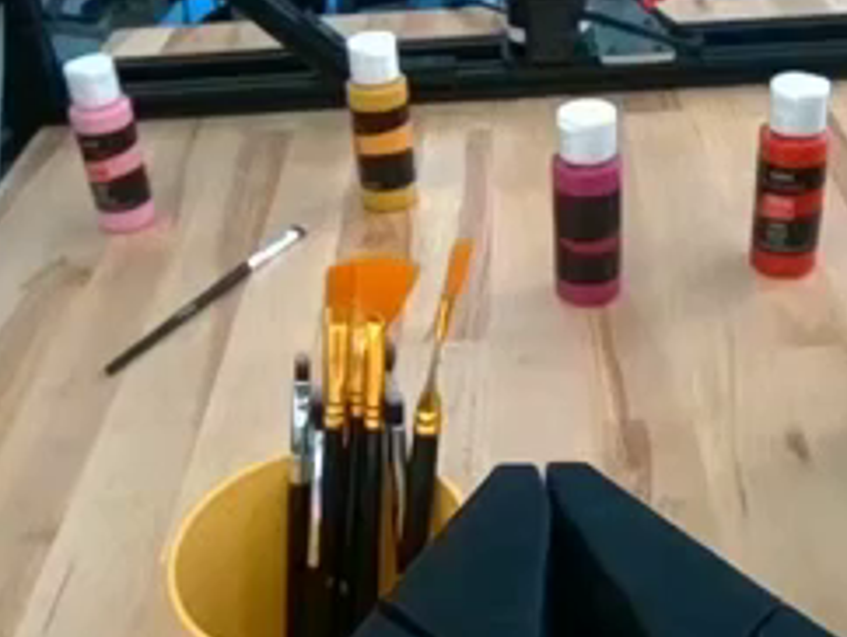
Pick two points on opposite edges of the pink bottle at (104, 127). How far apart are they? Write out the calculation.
Physical size ≈ 9.8 cm
Opposite edges: (86, 59), (131, 228)
Apparent size = √((131 - 86)² + (228 - 59)²) = 175 px
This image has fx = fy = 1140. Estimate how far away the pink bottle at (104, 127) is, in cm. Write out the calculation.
Depth = focal length × physical size / apparent size = 1140 × 9.8 / 175 = 63.8 cm
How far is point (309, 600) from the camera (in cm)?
32.4
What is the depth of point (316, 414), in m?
0.323
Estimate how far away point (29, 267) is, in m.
0.636
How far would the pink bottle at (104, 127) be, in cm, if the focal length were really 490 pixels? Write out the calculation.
Depth = focal length × physical size / apparent size = 490 × 9.8 / 175 = 27.4 cm
